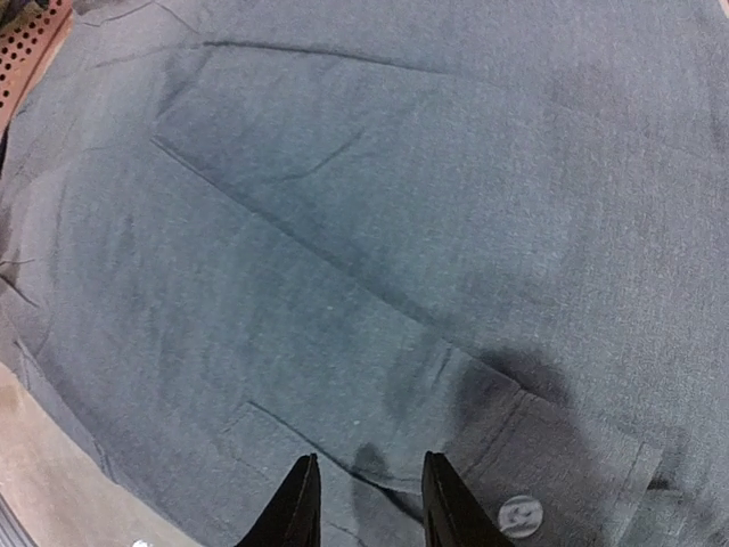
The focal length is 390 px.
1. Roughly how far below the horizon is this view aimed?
71 deg.
